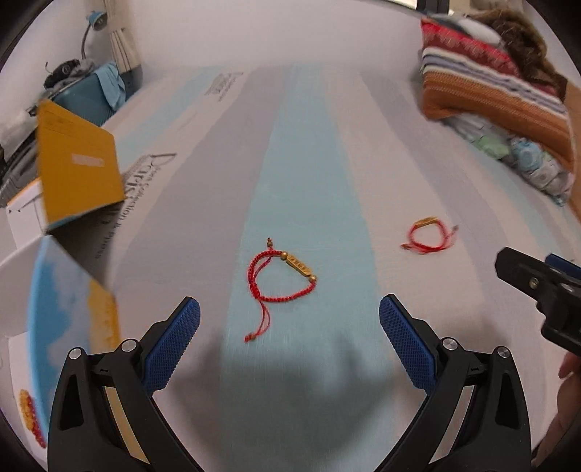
**Question:** how far apart the gold bar bead @ (298, 265) and the spot at pixel (432, 212)
Give it in centimeters. Roughly is fine. Tell me briefly. If something is missing from the image, reply "skip".
**Answer:** roughly 22 cm

